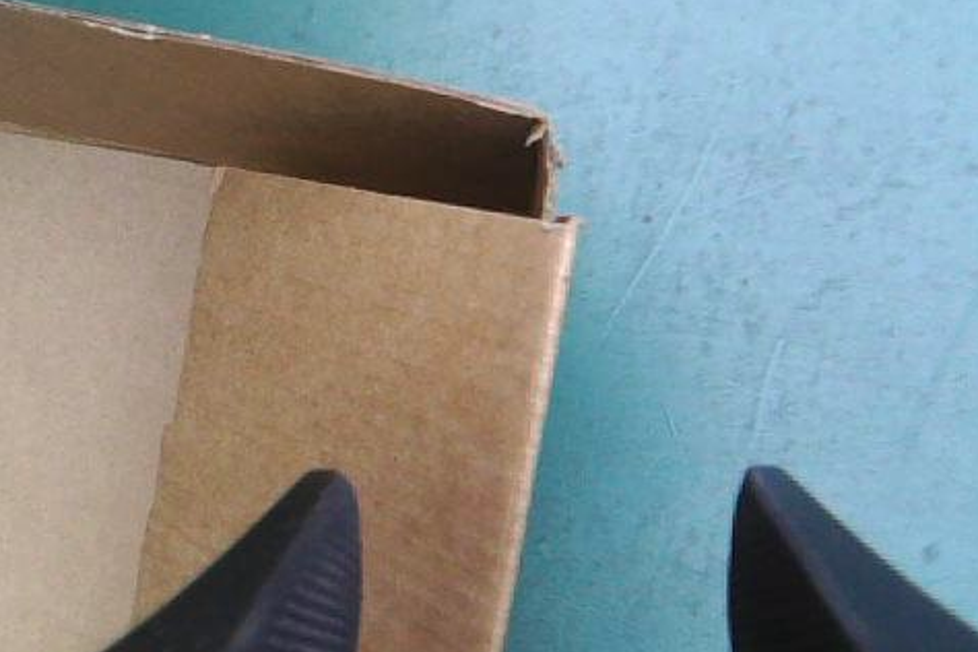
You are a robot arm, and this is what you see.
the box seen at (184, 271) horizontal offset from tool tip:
Left 3.7 in
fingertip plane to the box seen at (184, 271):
6.2 in
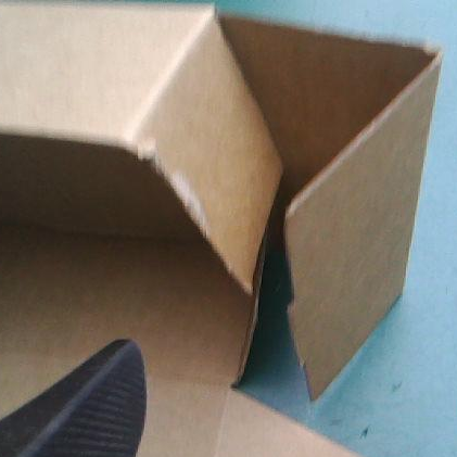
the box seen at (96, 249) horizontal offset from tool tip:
Left 5.9 in
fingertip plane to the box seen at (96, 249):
10.3 in
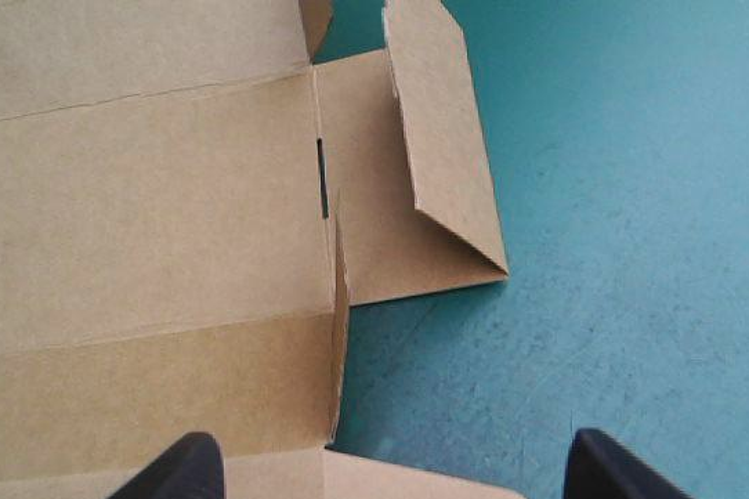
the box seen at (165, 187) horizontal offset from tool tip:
Left 5.7 in
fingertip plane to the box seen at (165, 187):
13.5 in
